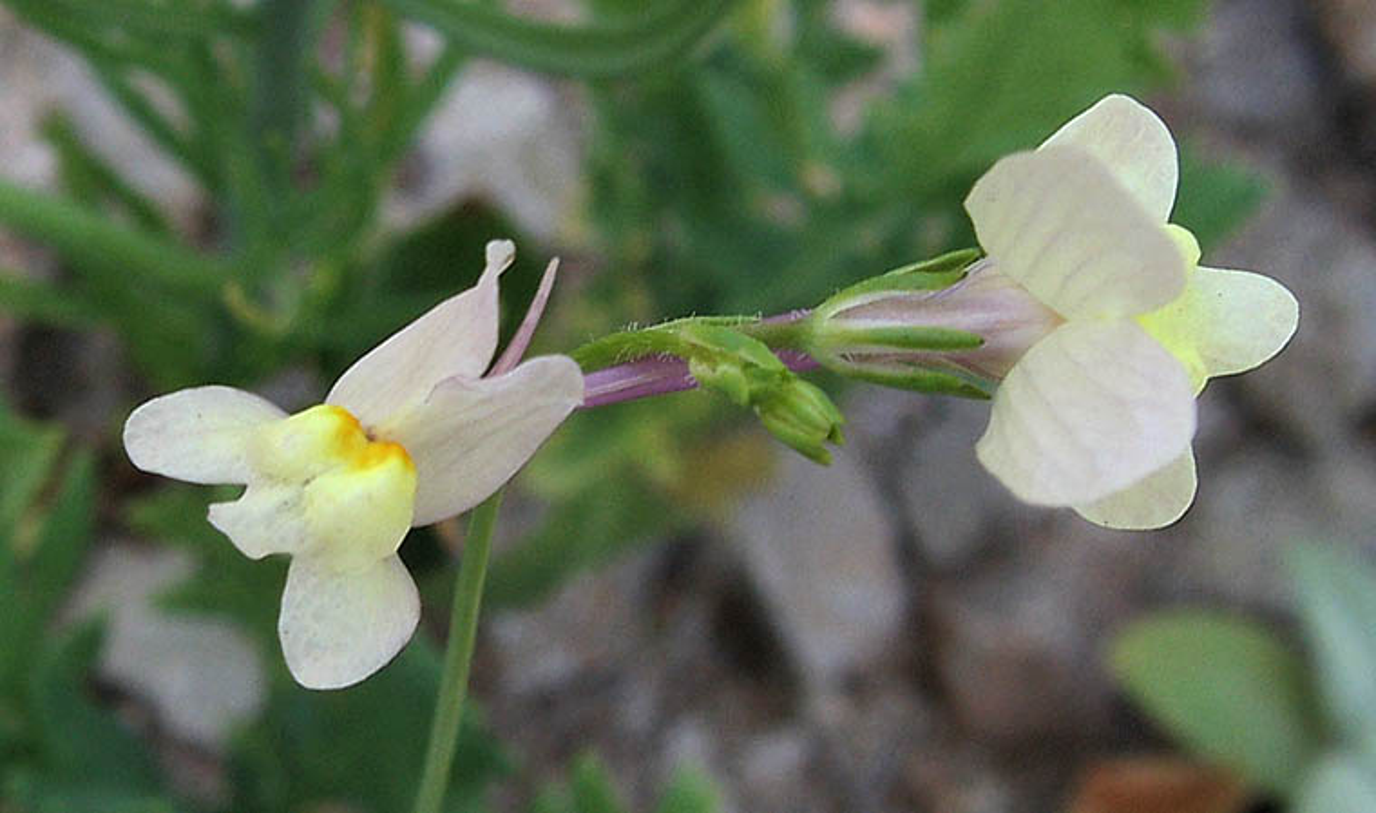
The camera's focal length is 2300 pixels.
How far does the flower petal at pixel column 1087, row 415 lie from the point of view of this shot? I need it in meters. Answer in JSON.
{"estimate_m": 0.064}
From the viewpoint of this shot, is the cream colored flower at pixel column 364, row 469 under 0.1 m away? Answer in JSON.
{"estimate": true}
